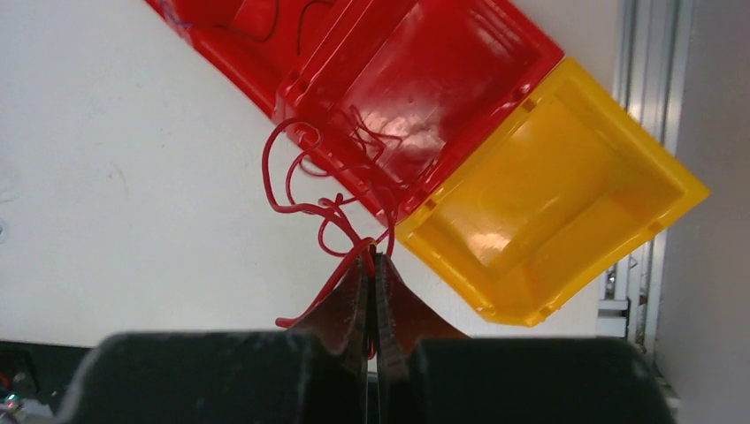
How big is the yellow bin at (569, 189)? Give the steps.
True span ~ 17.5 cm
Edges: (464, 298), (638, 124)
Apparent span = sqrt((638 - 464)**2 + (298 - 124)**2) = 246 px
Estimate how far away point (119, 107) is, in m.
0.404
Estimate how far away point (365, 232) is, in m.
0.374
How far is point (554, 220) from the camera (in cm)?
32.5
